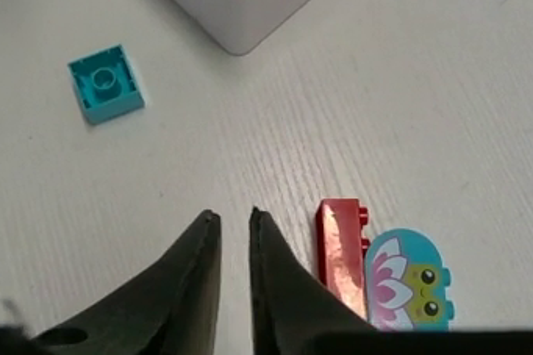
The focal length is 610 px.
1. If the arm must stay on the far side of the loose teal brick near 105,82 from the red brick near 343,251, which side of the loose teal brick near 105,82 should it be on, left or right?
left
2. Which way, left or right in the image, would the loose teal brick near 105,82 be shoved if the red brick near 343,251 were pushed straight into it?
left
